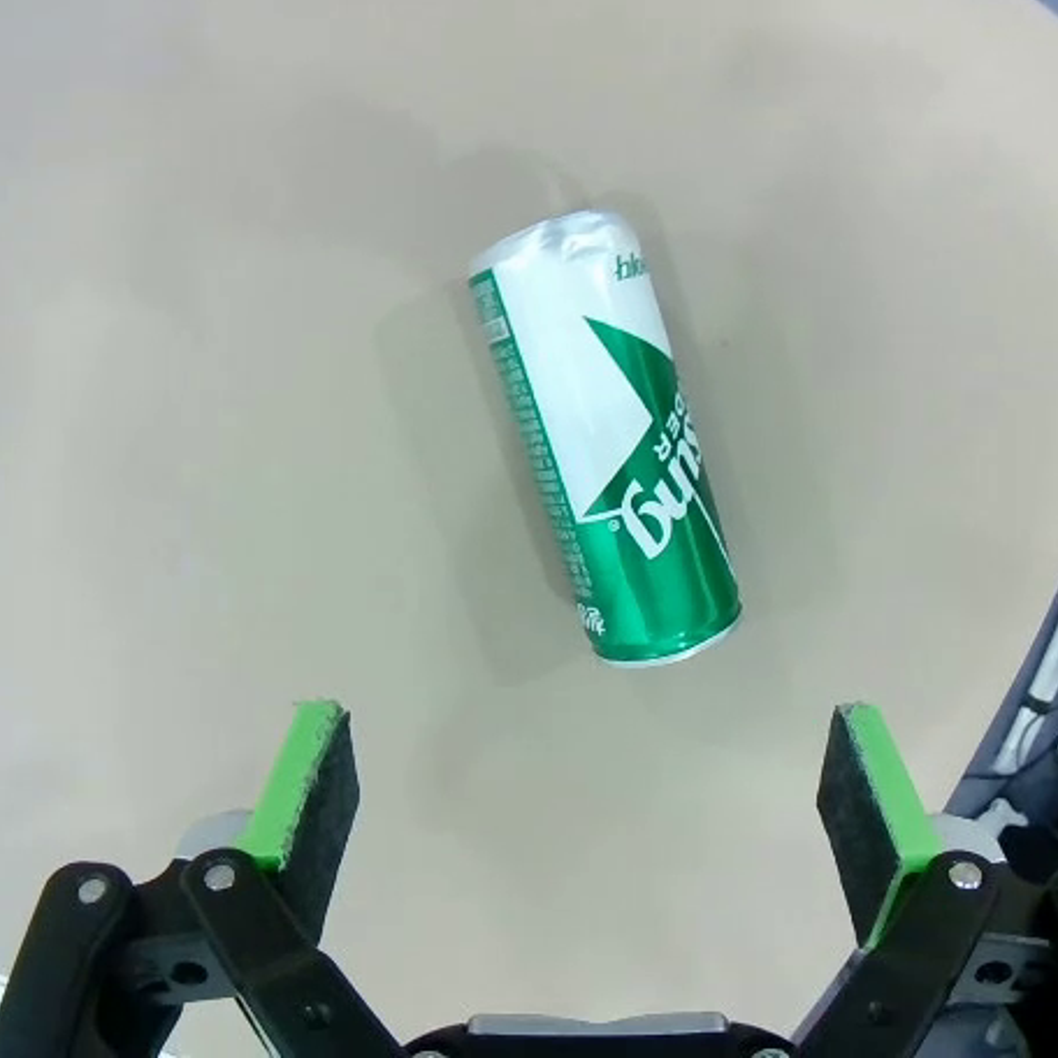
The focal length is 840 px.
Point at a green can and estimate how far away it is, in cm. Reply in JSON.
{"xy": [609, 469], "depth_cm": 23.5}
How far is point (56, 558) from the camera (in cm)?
26.1
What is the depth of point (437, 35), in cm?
25.1
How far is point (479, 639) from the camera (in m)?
0.29
